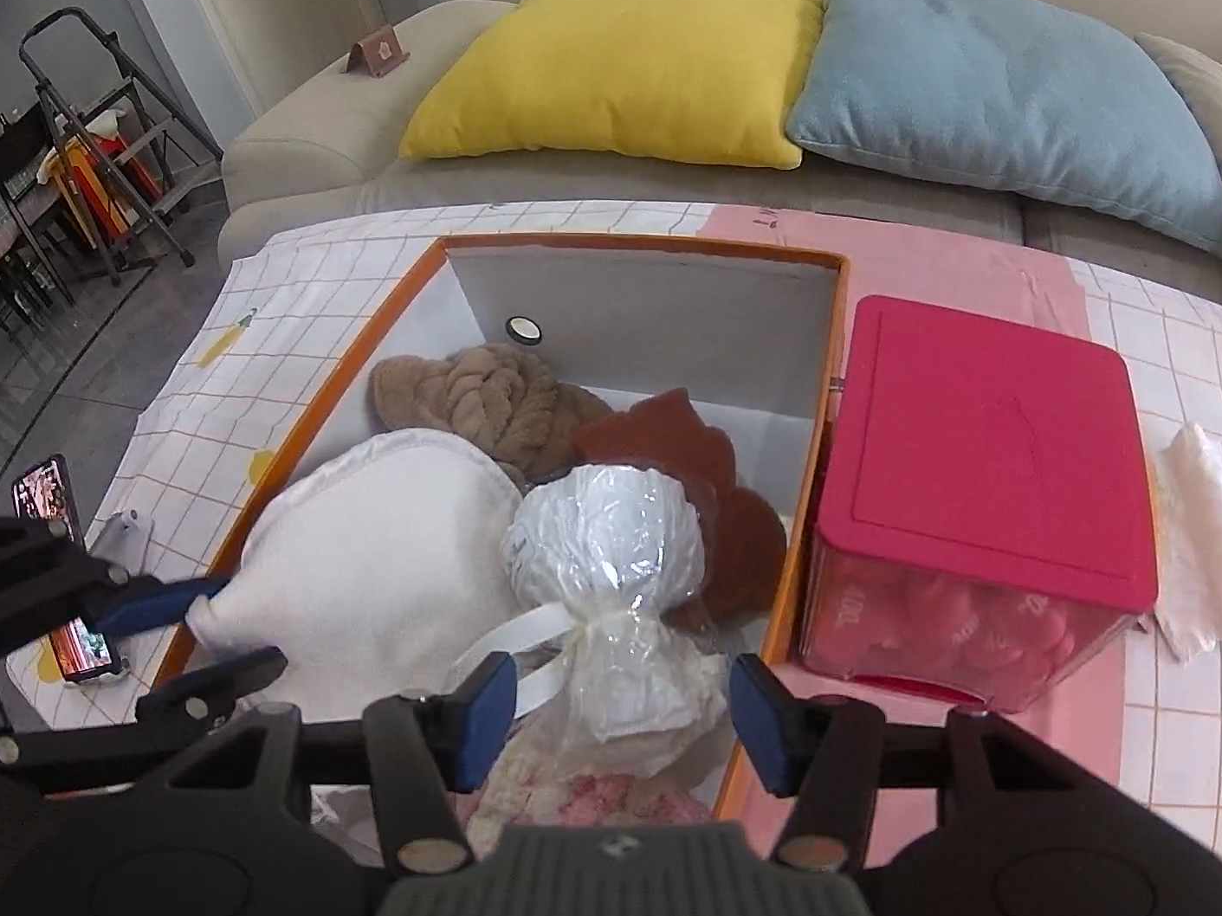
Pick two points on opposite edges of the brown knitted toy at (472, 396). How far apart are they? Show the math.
Real span ≈ 10.2 cm
Edges: (387, 358), (570, 440)
Span in pixels = √((570 - 387)² + (440 - 358)²) = 201 px
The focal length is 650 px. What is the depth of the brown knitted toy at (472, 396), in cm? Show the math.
Depth = focal length · real span / span in pixels = 650 · 10.2 / 201 = 33.0 cm
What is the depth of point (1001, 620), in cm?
19.7
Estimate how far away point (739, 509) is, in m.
0.267
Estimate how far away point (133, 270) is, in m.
1.774
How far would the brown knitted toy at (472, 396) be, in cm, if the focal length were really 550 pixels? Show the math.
Depth = focal length · real span / span in pixels = 550 · 10.2 / 201 = 27.9 cm
